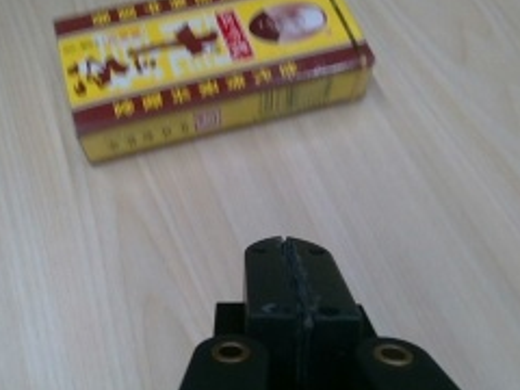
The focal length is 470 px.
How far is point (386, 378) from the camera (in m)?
0.065
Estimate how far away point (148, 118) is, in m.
0.179
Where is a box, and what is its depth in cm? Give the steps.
Pixel: (215, 59)
Endpoints: (69, 93), (355, 22)
Size in the image = sqrt((355 - 69)^2 + (93 - 22)^2) = 295 px
True size: about 11.7 cm
Depth = focal length * true size / size in the image = 470 * 11.7 / 295 = 18.6 cm
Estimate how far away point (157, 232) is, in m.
0.182
